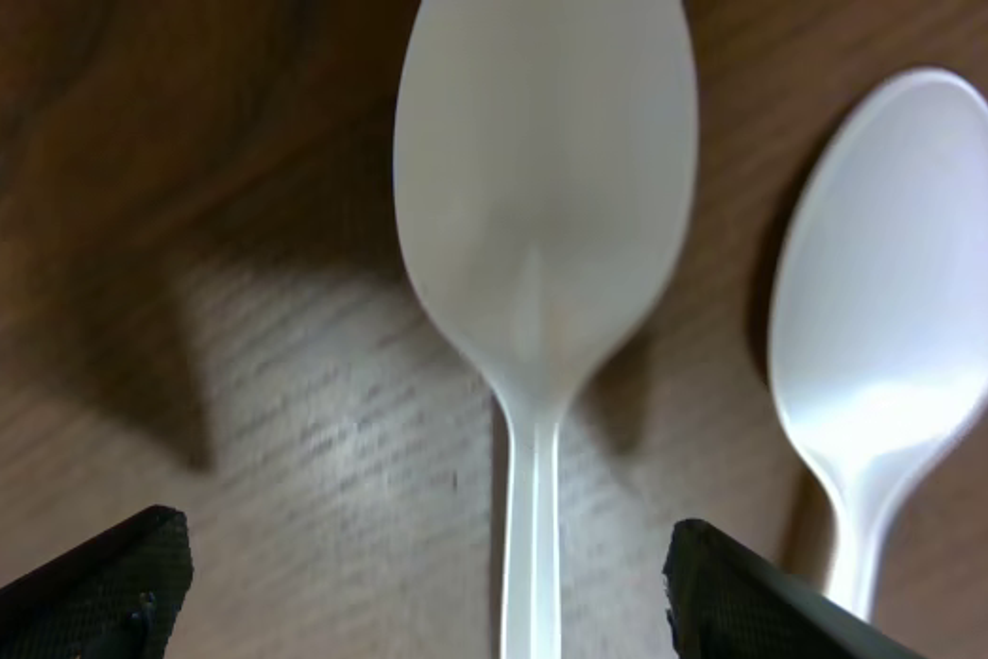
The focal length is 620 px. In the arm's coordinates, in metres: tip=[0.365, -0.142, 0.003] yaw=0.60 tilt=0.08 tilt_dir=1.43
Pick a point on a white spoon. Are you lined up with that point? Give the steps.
White spoon: pixel (896, 299)
Spot straight below the gripper: (418, 502)
Error right in the image ≈ 0.073 m
Error up in the image ≈ 0.038 m
Image right, in the arm's axes = (cos(yaw), sin(yaw)) = (cos(0.60), sin(0.60)) = (0.825, 0.565)
Image up, in the arm's axes = (-sin(yaw), cos(yaw)) = (-0.565, 0.825)
Move = error right × image right + error up × image up = 0.073 × (0.825, 0.565) + 0.038 × (-0.565, 0.825) = (0.039, 0.073) m
New position = tip + move = (0.365, -0.142) + (0.039, 0.073) = (0.404, -0.069) m
Length of the move = √(0.039² + 0.073²) = 0.083 m
Lined up (within 0.02 m)? 0.083 ≥ 0.02, so no
